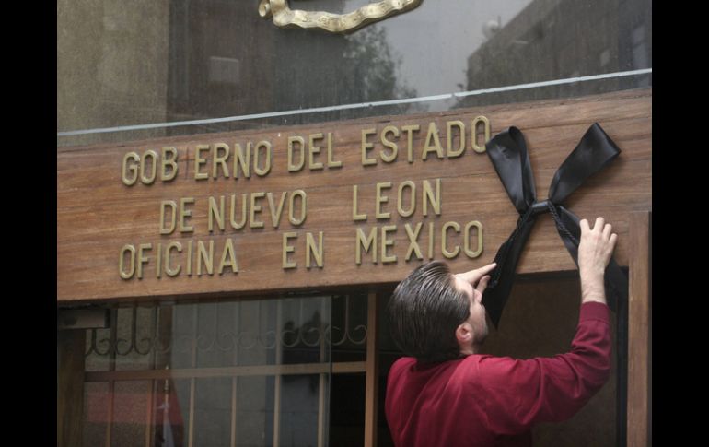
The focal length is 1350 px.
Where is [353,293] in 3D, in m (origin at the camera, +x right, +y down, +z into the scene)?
(-0.01, 0.27, 5.12)

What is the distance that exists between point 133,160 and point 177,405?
40.2 inches

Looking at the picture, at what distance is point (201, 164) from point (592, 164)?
164 centimetres

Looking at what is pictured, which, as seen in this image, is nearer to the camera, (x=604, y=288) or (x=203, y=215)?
(x=604, y=288)

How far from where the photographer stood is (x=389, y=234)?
198 inches

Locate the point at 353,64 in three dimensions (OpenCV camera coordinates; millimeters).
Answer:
(-5, -622, 5254)

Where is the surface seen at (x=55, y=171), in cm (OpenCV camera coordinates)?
(-126, -22, 567)

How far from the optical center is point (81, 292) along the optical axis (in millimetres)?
5590

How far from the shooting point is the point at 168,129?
18.2ft

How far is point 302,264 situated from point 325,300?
6.7 inches

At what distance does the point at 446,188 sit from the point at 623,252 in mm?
730

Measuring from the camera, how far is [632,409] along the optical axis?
446cm

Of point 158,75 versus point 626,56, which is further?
point 158,75

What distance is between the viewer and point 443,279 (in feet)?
15.5

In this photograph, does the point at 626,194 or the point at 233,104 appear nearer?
the point at 626,194

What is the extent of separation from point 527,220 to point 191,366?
1.59m

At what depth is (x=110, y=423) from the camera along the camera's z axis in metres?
5.69

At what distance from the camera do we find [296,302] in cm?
524

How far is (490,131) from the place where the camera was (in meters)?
4.89

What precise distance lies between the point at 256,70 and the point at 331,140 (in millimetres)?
482

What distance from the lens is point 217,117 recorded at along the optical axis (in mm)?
5465
